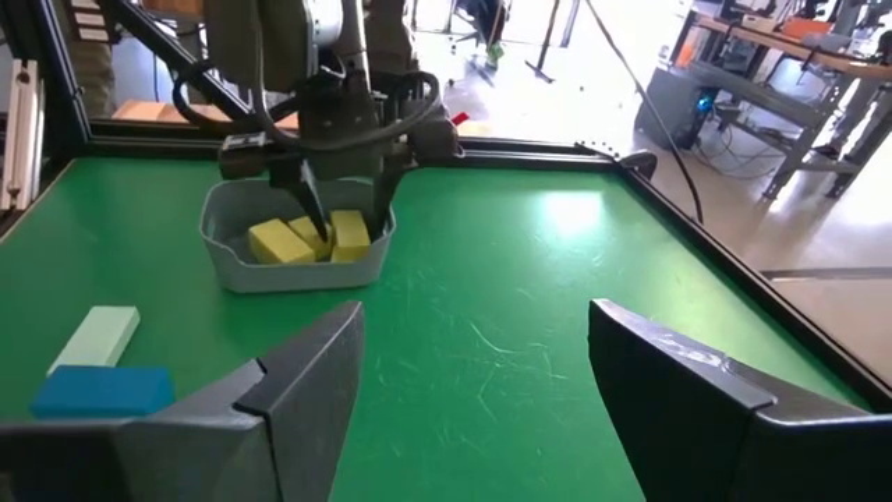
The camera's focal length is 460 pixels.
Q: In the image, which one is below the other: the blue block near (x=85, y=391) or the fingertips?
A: The blue block near (x=85, y=391).
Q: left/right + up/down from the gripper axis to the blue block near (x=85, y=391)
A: Left: 215 millimetres, then down: 110 millimetres.
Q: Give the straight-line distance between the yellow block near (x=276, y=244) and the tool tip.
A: 316 millimetres.
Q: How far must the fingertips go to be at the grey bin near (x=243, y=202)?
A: 364 millimetres.
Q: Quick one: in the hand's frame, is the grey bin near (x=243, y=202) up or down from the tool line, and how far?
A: Down: 50 millimetres.
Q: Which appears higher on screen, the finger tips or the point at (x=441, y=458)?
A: The finger tips.
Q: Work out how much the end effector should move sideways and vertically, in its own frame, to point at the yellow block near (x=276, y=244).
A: Left: 153 millimetres, then down: 76 millimetres.
